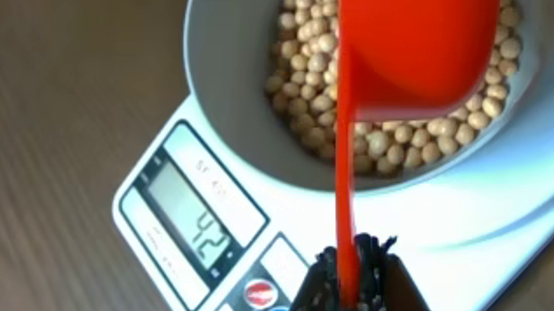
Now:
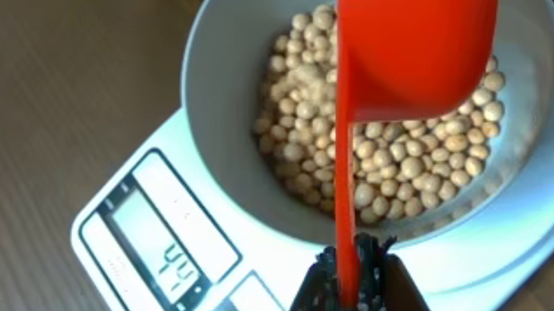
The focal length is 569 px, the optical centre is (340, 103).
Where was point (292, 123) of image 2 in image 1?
[304, 78]
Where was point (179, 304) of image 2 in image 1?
[213, 270]
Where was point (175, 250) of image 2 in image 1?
[207, 218]
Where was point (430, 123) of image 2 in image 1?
hidden
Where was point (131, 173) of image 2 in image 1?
[163, 146]
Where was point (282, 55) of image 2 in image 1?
[291, 11]
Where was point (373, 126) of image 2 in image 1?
hidden
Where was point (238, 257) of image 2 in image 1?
[265, 220]
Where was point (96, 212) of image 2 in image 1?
[133, 186]
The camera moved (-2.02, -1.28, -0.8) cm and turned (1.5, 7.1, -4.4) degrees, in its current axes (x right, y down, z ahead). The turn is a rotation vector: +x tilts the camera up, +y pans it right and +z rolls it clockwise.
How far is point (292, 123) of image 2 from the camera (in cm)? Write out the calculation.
Same point in image 1: (304, 78)
Lens distortion: small
With the camera's turn undone = (304, 78) rotated by (-1.5, -7.1, 4.4) degrees = (234, 87)
Disparity in x = 234 - 292 = -58 px
Pixels from centre = 234 - 340 = -106 px
Depth = (focal length * move right - pixels from centre * move ahead) / disparity = (569 * (-2.02) - (-106) * (-0.8)) / (-58) = (-1149.38 - 84.8) / (-58) = -1234.18 / (-58) = 21.3 cm
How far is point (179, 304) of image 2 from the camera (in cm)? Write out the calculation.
Same point in image 1: (213, 270)
Lens distortion: small
With the camera's turn undone = (213, 270) rotated by (-1.5, -7.1, 4.4) degrees = (121, 280)
Disparity in x = 121 - 179 = -58 px
Pixels from centre = 121 - 340 = -219 px
Depth = (focal length * move right - pixels from centre * move ahead) / disparity = (569 * (-2.02) - (-219) * (-0.8)) / (-58) = (-1149.38 - 175.2) / (-58) = -1324.58 / (-58) = 22.8 cm
